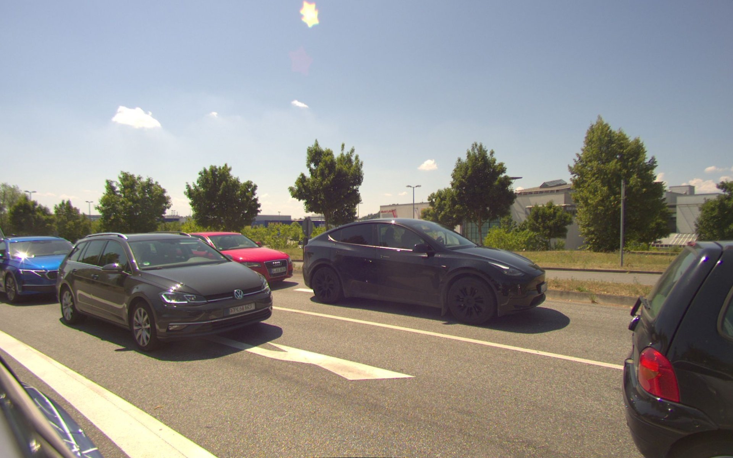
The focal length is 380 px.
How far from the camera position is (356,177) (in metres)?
29.3

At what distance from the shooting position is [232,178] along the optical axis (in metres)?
40.3

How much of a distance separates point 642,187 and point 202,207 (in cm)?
3460

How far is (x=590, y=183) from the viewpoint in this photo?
76.1ft

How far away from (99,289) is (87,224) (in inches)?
2548

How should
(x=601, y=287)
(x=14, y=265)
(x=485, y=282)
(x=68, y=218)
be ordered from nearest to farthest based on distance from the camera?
(x=485, y=282), (x=601, y=287), (x=14, y=265), (x=68, y=218)

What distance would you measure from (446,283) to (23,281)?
890 cm

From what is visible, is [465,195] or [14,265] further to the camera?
[465,195]

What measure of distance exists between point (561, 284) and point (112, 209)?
4453 cm

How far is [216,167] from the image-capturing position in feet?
124

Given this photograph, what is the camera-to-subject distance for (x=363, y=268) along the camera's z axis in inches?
268

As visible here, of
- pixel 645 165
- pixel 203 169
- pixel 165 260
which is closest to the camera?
pixel 165 260

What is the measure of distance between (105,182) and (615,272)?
1814 inches

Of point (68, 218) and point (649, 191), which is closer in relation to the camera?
point (649, 191)

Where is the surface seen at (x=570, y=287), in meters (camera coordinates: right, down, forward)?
(4.32, 1.20, 7.85)

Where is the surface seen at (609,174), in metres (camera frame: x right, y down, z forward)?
(14.86, -3.10, 22.71)

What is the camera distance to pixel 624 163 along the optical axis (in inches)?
907

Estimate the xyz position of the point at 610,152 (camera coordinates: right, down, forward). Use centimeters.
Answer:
(1519, -443, 2318)

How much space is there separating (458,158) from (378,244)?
25.4m

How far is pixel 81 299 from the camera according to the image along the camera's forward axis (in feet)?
18.7

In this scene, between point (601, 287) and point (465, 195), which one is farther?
point (465, 195)

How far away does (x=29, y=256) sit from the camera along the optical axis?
905cm

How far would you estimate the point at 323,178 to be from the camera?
93.1ft
